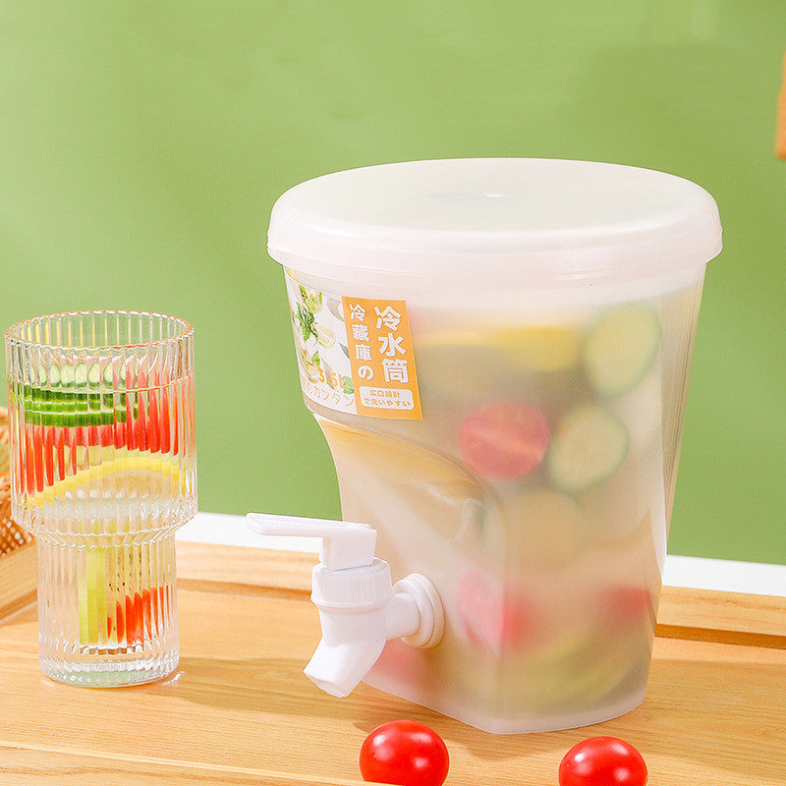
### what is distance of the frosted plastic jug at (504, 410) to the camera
Around 72.8 cm.

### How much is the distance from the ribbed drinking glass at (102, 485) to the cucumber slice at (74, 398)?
Around 3.8 cm.

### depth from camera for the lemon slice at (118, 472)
Around 79.4 cm.

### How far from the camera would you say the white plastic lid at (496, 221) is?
Around 72.5 cm.

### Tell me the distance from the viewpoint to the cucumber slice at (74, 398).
Around 78.6 cm.

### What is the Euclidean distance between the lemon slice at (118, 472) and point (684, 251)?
Around 24.5 cm.

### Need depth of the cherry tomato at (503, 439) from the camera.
Around 73.1 cm.

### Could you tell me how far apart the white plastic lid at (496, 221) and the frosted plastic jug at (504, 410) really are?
Around 7.0 cm.

